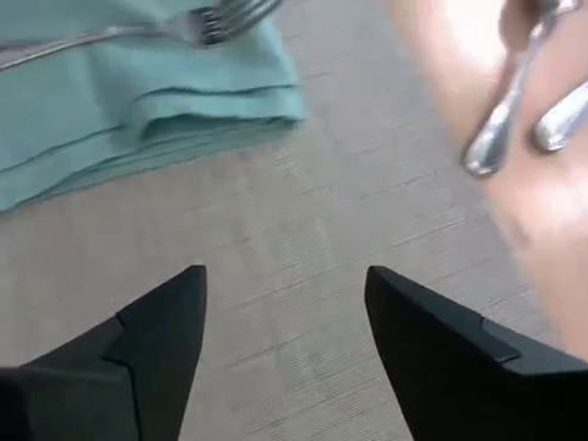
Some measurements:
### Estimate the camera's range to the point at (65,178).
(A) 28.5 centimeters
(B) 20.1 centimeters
(B) 20.1 centimeters

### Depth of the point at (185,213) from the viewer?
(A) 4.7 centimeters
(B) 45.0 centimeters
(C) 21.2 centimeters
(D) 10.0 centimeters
(C) 21.2 centimeters

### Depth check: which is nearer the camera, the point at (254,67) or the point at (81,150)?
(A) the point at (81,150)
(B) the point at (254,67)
(A) the point at (81,150)

